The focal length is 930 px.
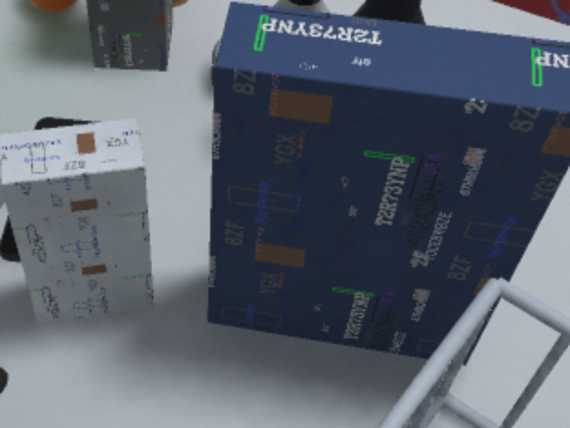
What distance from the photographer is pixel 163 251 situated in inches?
29.46

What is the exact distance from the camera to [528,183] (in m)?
0.54

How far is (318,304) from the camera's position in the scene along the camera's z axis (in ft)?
2.20

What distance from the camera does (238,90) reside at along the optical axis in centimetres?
50.5

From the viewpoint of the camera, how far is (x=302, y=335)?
708 mm

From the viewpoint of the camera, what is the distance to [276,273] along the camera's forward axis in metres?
0.65

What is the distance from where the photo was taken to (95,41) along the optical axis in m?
0.83

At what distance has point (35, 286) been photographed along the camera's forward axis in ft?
2.15
